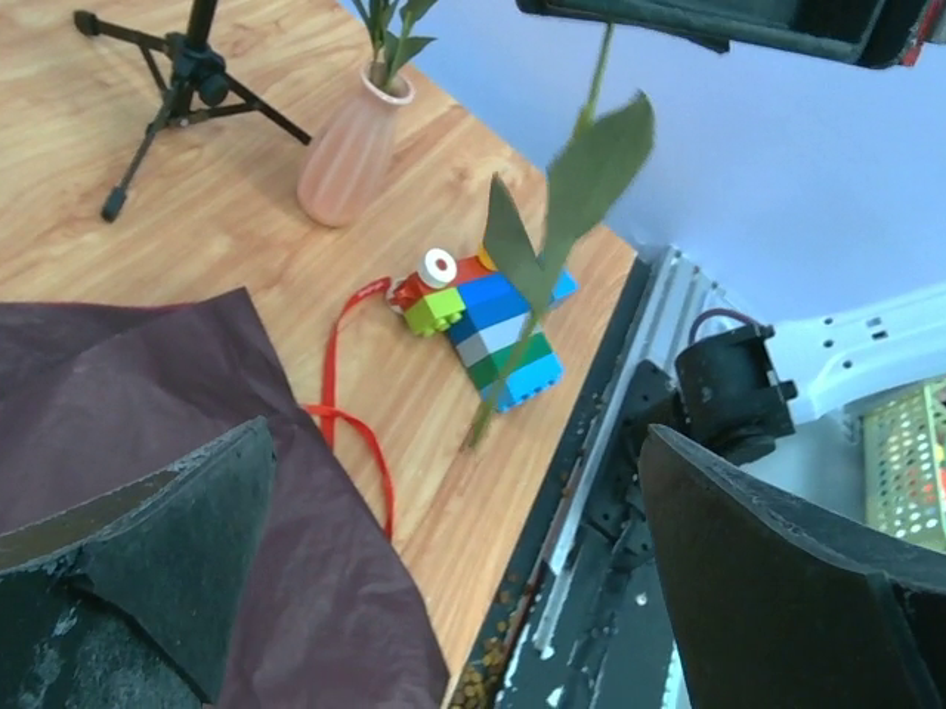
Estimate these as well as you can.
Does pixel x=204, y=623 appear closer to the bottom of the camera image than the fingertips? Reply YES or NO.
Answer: YES.
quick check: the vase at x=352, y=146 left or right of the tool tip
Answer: Left for the vase at x=352, y=146.
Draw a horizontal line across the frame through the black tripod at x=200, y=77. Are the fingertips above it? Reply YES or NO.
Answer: NO.
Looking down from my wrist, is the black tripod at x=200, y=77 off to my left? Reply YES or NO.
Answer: YES
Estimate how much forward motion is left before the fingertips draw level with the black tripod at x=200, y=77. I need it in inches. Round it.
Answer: 13 inches forward.
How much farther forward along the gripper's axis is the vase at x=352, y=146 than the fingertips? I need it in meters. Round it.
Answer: Still 0.31 meters.
